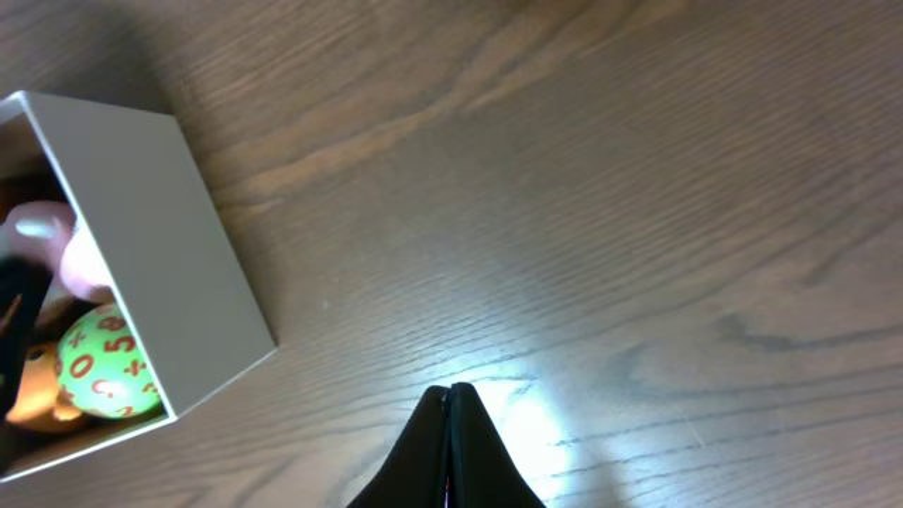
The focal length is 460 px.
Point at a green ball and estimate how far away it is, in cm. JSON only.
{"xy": [105, 376], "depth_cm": 24.9}
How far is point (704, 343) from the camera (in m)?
0.285
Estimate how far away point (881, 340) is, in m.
0.267
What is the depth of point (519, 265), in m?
0.298
